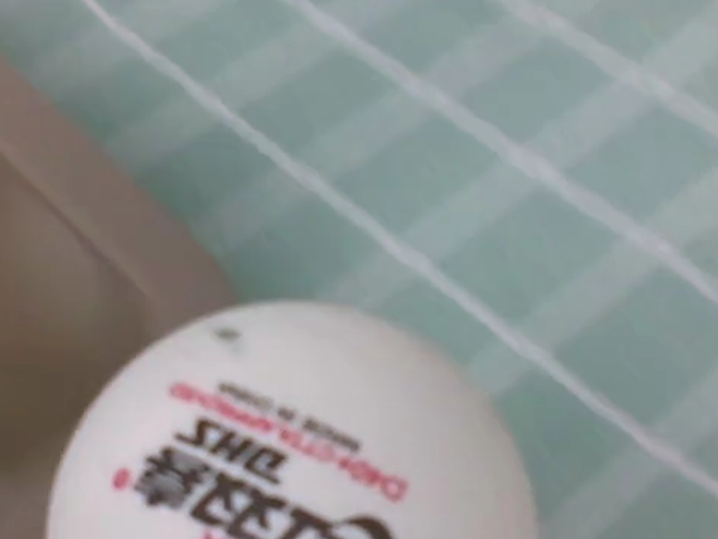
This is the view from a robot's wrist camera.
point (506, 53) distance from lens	0.40 meters
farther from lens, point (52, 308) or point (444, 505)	point (52, 308)
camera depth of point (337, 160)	0.37 meters
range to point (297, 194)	0.36 meters
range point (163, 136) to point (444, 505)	0.29 meters
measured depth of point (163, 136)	0.37 meters
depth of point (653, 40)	0.41 meters
